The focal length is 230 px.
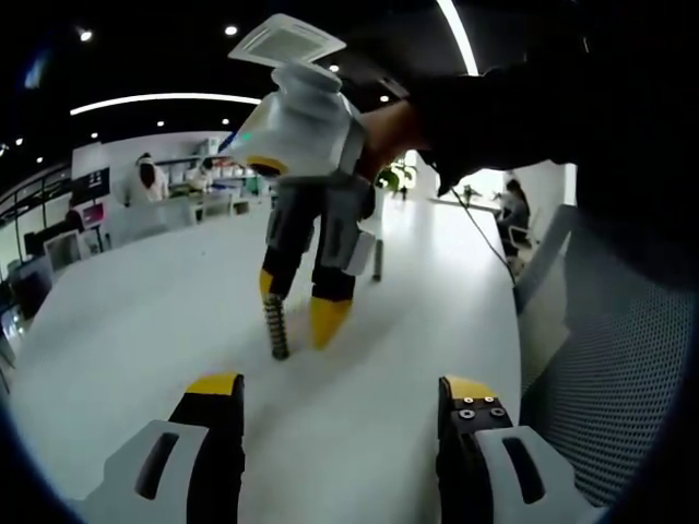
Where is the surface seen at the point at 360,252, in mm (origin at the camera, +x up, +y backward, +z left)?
(12, -162, -9)

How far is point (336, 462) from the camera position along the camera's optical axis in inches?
3.82

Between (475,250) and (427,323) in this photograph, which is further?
(475,250)

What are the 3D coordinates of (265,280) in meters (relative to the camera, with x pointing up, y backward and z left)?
(-0.009, -0.200, 0.074)

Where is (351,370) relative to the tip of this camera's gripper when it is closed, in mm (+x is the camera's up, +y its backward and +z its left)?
(-21, -56, 1)

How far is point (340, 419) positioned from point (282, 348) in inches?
3.01

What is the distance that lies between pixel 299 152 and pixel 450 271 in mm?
345

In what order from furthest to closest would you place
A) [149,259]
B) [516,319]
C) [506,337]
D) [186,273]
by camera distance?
1. [149,259]
2. [186,273]
3. [516,319]
4. [506,337]

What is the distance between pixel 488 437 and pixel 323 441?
0.316 feet

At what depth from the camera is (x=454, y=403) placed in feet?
0.268

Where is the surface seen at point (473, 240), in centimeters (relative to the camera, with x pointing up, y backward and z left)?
(8.9, -61.9, -37.8)

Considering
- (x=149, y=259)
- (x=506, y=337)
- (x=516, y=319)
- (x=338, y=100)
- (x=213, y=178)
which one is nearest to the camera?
(x=338, y=100)

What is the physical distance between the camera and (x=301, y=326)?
8.94 inches

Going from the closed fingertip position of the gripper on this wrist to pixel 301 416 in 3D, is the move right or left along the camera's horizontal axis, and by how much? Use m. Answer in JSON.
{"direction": "left", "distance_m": 0.033}

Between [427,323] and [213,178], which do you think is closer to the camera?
[427,323]

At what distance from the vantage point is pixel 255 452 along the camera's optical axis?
0.096 meters

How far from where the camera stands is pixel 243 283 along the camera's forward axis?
0.323 metres

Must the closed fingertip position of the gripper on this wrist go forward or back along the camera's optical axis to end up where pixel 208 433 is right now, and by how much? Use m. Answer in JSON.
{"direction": "back", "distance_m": 0.065}

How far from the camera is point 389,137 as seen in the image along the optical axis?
6.17 inches

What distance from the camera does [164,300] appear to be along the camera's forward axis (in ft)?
0.840

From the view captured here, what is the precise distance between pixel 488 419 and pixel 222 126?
16.373ft

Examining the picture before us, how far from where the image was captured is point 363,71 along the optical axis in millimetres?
2541

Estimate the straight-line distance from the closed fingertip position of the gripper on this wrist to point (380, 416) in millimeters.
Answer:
44

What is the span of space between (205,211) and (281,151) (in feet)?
9.543

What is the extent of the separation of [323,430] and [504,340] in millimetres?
197

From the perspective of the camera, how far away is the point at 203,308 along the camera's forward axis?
248mm
